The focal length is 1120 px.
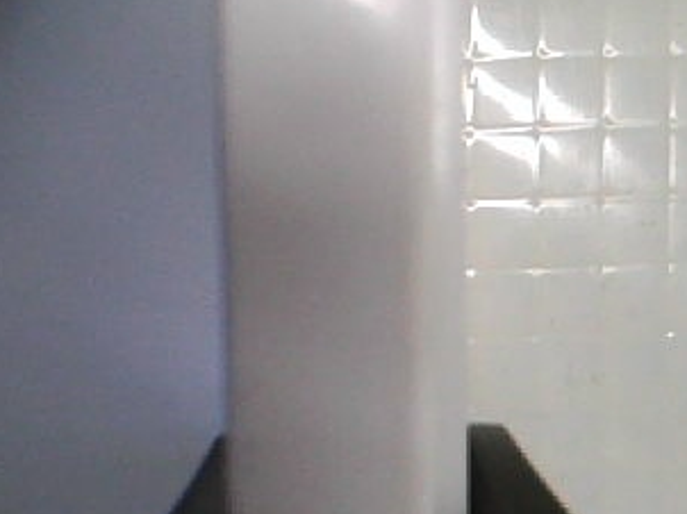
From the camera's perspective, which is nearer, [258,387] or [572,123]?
[258,387]

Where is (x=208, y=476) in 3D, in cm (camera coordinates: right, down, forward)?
(-1.2, 1.9, 9.8)

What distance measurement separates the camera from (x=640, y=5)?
283 millimetres

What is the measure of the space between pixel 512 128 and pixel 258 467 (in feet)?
0.770

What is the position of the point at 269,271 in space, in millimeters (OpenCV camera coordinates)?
(-5, 1, 81)

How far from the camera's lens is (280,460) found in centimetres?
8.0

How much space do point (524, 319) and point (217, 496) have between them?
21.4cm

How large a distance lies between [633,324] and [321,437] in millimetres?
216

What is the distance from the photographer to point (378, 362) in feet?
0.269

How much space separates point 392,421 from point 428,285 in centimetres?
1.0

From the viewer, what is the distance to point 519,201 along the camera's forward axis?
31.0 centimetres

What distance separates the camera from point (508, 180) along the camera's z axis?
0.310 metres

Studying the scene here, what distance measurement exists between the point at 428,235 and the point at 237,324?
1.5 cm

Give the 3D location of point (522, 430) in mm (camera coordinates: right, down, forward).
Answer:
(49, 48, 310)

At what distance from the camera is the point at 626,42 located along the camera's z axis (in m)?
0.283

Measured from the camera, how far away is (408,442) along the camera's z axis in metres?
0.079

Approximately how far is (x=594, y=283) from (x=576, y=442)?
0.132 feet

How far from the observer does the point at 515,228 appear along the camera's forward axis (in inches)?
12.03

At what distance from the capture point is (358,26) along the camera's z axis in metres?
0.078
